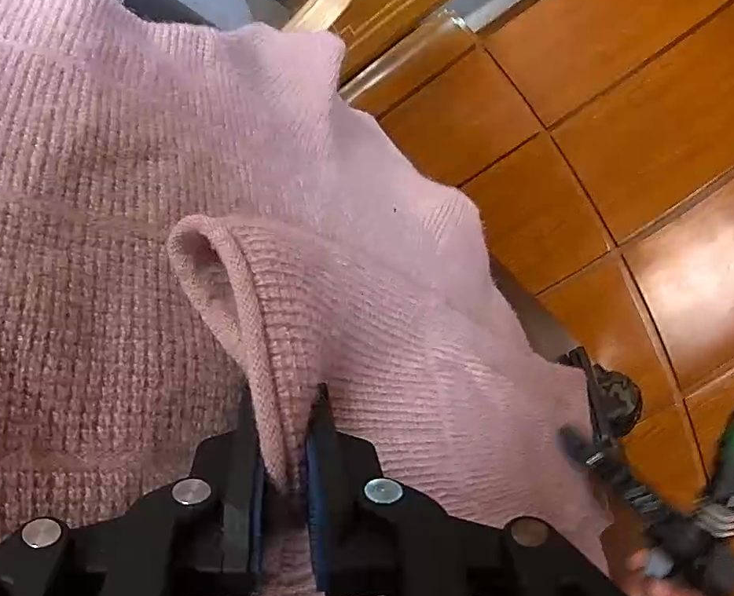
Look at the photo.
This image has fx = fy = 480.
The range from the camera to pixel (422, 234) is 0.9 feet.
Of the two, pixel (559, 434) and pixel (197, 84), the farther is pixel (559, 434).
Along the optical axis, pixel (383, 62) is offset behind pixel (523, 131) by 1.3 feet.
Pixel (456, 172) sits 4.6 feet from the camera.
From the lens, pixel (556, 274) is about 4.0 feet away.
